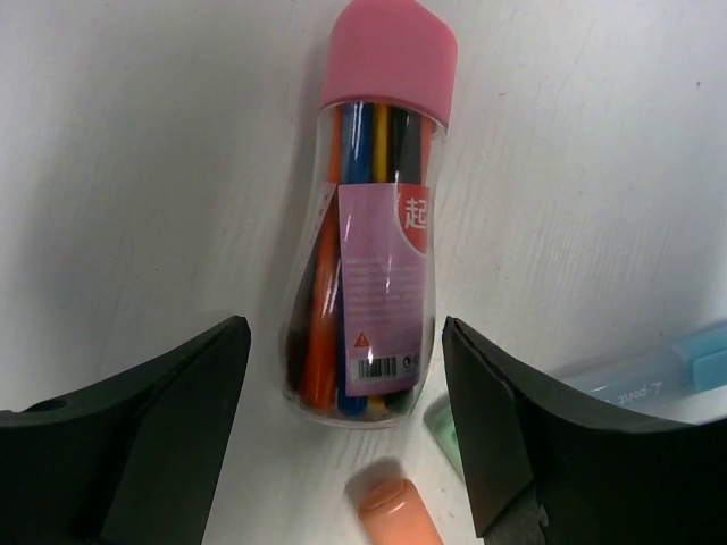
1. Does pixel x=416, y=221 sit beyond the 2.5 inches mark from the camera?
Yes
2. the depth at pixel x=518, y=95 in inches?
6.9
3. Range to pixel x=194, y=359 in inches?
4.1
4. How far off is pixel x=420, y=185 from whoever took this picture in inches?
5.2
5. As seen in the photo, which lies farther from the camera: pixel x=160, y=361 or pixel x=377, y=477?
pixel x=377, y=477
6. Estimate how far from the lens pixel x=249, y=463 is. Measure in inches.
6.4
